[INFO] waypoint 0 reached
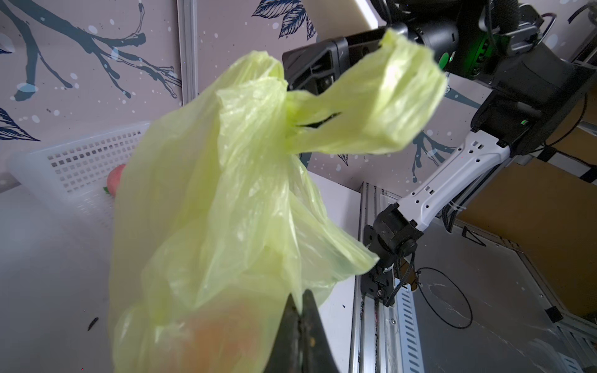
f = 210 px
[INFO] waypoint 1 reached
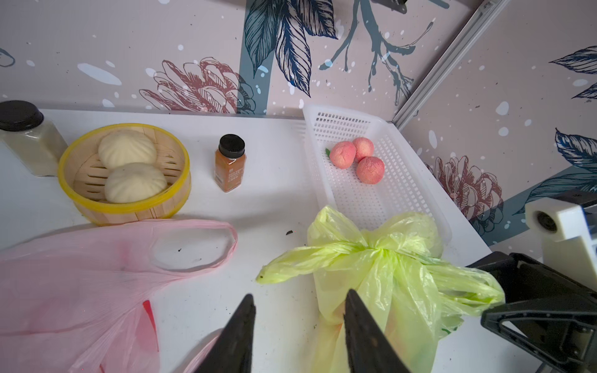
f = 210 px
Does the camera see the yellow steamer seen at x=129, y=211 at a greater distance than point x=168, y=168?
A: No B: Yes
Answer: A
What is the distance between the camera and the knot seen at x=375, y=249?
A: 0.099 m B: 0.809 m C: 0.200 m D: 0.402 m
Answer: C
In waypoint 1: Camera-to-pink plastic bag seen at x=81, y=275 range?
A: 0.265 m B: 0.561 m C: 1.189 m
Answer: A
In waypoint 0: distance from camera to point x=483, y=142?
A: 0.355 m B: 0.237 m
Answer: A
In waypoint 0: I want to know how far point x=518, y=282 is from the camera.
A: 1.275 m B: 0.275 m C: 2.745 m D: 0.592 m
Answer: D
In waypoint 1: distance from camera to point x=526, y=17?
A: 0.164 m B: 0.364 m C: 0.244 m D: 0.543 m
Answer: D
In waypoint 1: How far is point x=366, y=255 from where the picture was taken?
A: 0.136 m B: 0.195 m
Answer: B
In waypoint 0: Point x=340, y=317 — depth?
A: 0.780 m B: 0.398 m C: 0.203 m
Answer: B
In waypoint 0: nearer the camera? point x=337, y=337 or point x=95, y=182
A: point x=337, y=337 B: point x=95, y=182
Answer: A
